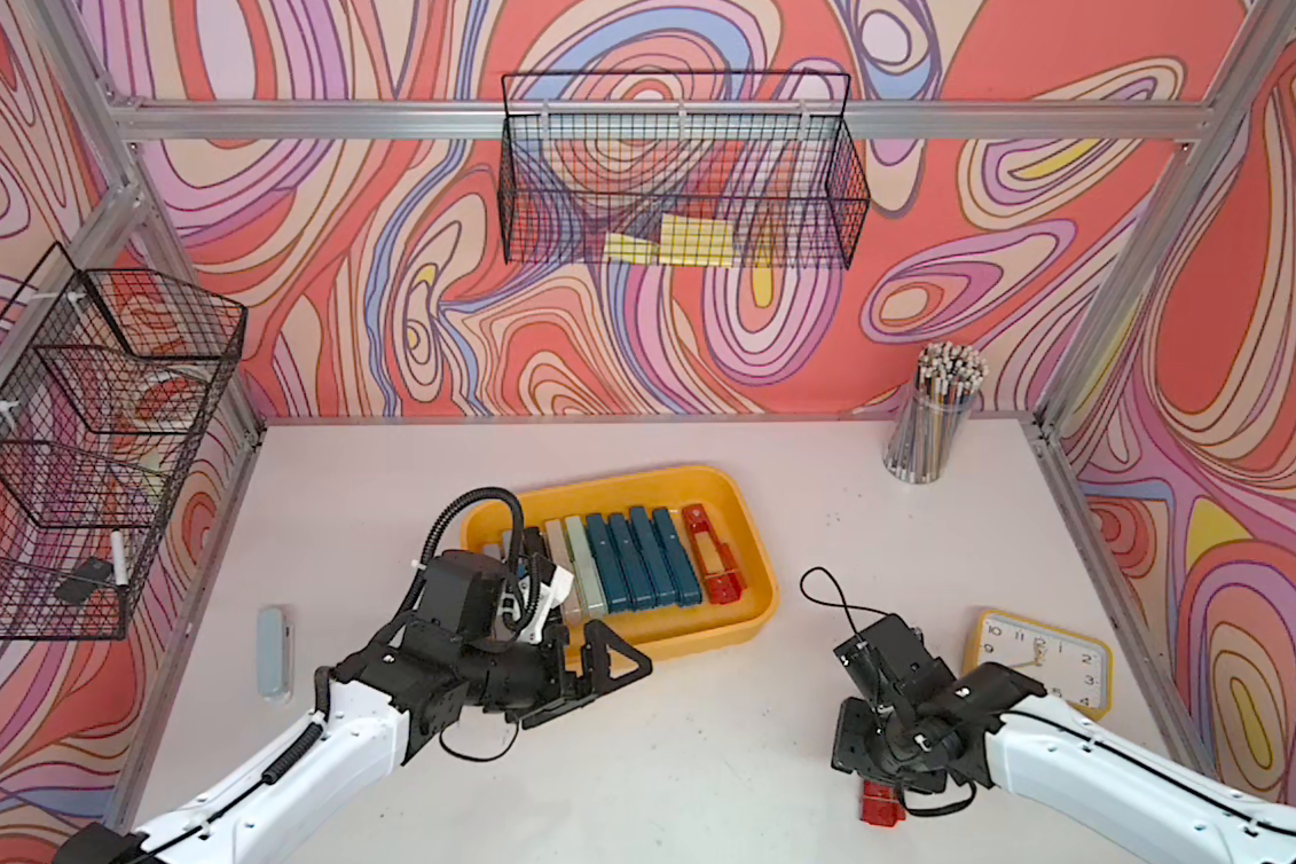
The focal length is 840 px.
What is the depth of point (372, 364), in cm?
119.5
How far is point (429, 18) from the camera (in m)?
0.859
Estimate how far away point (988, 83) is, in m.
0.913
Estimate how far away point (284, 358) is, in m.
1.182
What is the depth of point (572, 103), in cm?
92.0
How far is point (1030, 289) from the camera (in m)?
1.109
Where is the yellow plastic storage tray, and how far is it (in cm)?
(736, 499), 105.5 cm
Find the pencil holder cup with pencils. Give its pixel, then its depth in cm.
(949, 376), 102.6 cm
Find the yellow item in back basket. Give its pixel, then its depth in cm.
(700, 242), 94.0 cm
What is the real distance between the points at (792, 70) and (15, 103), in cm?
77.2
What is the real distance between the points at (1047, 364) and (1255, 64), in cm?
43.4
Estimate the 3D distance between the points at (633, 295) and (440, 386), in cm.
31.7
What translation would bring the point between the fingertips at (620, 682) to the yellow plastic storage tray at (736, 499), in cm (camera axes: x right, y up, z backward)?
14.7, 17.5, -25.5
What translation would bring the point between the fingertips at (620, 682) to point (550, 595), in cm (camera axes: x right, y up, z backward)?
-6.5, 8.5, 2.1
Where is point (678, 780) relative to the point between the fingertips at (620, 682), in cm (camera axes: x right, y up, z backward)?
6.3, -12.4, -9.0
